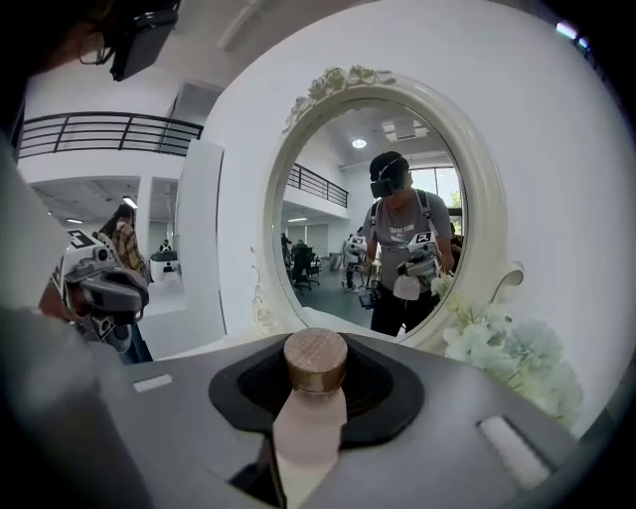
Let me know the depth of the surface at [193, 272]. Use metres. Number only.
0.910
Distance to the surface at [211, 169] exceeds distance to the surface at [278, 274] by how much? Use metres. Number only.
0.433
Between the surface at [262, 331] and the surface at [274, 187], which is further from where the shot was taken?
surface at [262, 331]
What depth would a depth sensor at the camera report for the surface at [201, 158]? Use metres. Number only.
0.835
